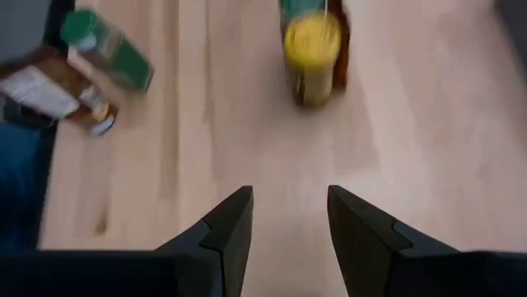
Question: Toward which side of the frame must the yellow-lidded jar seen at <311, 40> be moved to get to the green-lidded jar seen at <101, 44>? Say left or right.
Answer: left

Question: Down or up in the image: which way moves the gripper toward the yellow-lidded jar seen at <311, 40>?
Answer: up

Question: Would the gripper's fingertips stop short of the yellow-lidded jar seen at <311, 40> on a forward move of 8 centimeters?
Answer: yes

